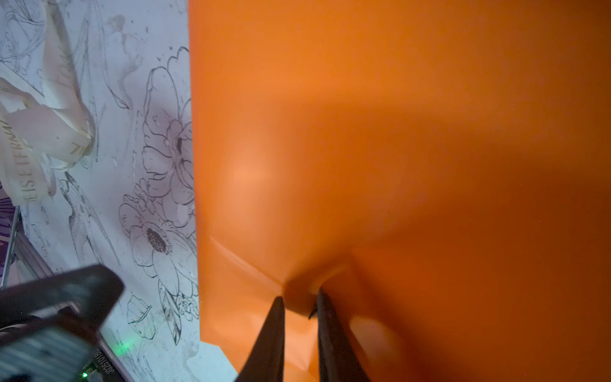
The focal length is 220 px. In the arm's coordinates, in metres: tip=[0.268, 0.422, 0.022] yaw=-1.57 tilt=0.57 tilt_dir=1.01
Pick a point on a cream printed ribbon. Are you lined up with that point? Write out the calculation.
Cream printed ribbon: at (45, 138)
Going straight down, the gripper lands at: (299, 305)
Gap right in the picture ≈ -0.197 m
Gap up in the picture ≈ 0.071 m
Picture right, in the arm's axes = (cos(yaw), sin(yaw)) = (cos(-1.57), sin(-1.57)) = (0.001, -1.000)
Picture up, in the arm's axes = (-sin(yaw), cos(yaw)) = (1.000, 0.001)
Move = gap right × picture right + gap up × picture up = -0.197 × (0.001, -1.000) + 0.071 × (1.000, 0.001) = (0.071, 0.197) m
Goal = tip + move = (0.268, 0.422) + (0.071, 0.197) = (0.339, 0.619) m
Distance to move = √(0.071² + 0.197²) = 0.209 m
Lined up (within 0.02 m)? 0.209 ≥ 0.02, so no
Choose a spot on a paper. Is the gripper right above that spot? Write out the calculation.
Paper: at (117, 216)
Going straight down, the gripper lands at: (299, 305)
Gap right in the picture ≈ -0.173 m
Gap up in the picture ≈ 0.012 m
Picture right, in the arm's axes = (cos(yaw), sin(yaw)) = (cos(-1.57), sin(-1.57)) = (0.001, -1.000)
Picture up, in the arm's axes = (-sin(yaw), cos(yaw)) = (1.000, 0.001)
Move = gap right × picture right + gap up × picture up = -0.173 × (0.001, -1.000) + 0.012 × (1.000, 0.001) = (0.012, 0.173) m
Goal = tip + move = (0.268, 0.422) + (0.012, 0.173) = (0.280, 0.595) m
Distance to move = √(0.012² + 0.173²) = 0.173 m
Lined up (within 0.02 m)? 0.173 ≥ 0.02, so no
